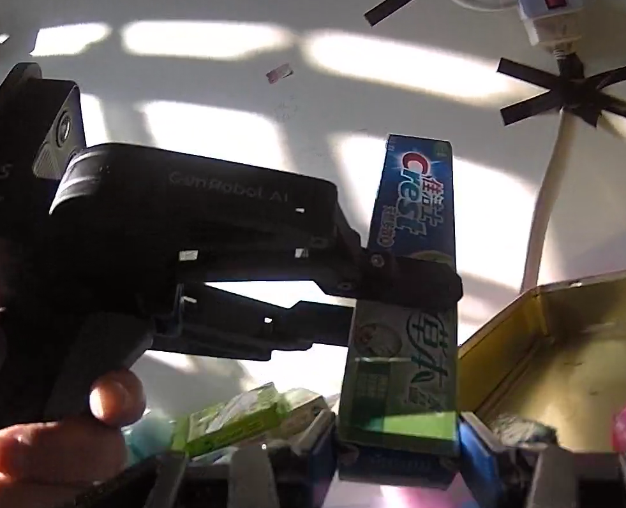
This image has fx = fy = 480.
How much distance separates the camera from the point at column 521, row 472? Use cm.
8.3cm
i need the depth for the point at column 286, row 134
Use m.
0.532m
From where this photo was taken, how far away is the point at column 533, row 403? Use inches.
13.4in
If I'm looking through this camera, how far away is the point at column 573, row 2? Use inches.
13.9in
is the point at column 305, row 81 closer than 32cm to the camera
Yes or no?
No
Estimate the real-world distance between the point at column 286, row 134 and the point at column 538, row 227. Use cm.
29.5cm
